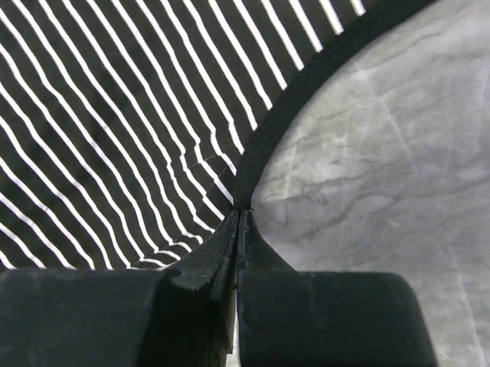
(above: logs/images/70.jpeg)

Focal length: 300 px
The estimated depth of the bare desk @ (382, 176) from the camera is 13.1 cm.
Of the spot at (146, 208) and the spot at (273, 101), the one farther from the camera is the spot at (146, 208).
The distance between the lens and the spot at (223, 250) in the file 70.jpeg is 9.4 cm.
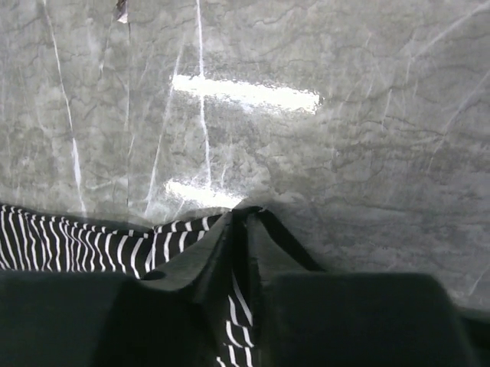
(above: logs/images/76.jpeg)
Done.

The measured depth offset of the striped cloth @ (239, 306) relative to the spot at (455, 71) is 3.8 cm.
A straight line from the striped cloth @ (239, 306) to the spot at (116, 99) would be 13.4 cm long.
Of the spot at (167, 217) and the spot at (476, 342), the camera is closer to the spot at (476, 342).
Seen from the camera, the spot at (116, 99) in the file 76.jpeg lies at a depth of 17.2 cm.
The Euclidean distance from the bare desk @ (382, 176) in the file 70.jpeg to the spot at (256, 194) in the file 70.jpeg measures 5.9 cm.
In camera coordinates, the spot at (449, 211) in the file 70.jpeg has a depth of 12.8 cm.
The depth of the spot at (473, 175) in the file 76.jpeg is 11.9 cm.
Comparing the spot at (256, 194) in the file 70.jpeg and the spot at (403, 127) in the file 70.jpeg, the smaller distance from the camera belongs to the spot at (403, 127) in the file 70.jpeg.
